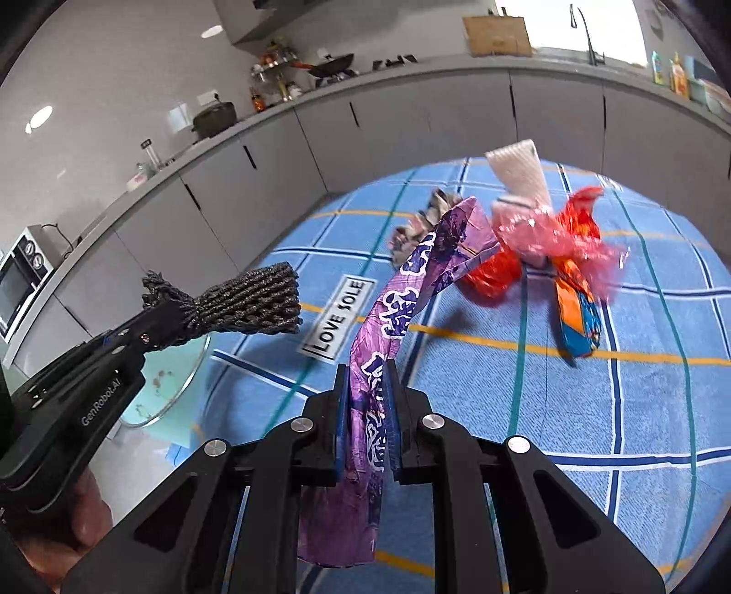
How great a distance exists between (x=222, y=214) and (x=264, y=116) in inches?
24.27

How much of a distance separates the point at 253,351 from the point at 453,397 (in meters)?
0.175

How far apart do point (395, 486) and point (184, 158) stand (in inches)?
55.24

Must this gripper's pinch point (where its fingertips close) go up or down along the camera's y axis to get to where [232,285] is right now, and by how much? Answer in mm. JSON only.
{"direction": "up", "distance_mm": 46}

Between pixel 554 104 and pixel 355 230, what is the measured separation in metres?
1.173

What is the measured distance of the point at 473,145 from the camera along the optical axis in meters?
1.134

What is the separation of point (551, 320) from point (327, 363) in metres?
0.182

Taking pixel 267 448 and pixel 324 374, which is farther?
pixel 324 374

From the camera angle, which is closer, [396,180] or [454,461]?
[454,461]

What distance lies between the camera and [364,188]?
0.407m

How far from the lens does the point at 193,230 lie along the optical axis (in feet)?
3.753

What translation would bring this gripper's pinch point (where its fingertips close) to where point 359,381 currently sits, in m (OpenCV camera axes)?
(-0.002, -0.003, -0.015)

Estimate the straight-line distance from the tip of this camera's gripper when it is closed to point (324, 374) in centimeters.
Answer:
9.0

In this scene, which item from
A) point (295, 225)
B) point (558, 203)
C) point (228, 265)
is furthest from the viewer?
point (295, 225)

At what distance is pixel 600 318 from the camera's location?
6.55 inches

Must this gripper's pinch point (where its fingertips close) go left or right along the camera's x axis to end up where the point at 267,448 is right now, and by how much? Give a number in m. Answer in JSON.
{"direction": "left", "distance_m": 0.027}

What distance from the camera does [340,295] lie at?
10.62 inches

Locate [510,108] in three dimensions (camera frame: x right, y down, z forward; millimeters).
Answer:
(643, -834, 890)

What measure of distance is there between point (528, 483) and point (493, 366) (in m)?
0.138

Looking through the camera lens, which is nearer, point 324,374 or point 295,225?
point 324,374

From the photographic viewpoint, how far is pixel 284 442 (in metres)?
0.069

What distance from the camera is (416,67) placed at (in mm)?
935

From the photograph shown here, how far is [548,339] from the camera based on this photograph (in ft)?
0.574

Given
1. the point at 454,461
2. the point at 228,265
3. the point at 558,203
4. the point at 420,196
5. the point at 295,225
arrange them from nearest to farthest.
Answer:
the point at 454,461
the point at 558,203
the point at 420,196
the point at 228,265
the point at 295,225

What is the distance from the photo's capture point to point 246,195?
4.421ft

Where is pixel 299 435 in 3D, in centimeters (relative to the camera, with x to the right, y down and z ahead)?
(-1.8, 3.8, 7.3)

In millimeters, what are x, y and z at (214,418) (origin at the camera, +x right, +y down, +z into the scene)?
(-124, 99, 200)
